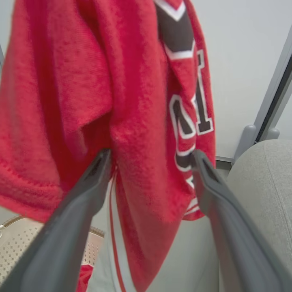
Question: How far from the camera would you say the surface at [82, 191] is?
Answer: From the viewpoint of this photo, the surface at [82, 191] is 3.0 in away.

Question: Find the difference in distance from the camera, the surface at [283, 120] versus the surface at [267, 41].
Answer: The range offset of the surface at [283, 120] beyond the surface at [267, 41] is 4.7 in.

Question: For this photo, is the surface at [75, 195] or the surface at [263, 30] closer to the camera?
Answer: Between the surface at [75, 195] and the surface at [263, 30], the one more in the foreground is the surface at [75, 195].

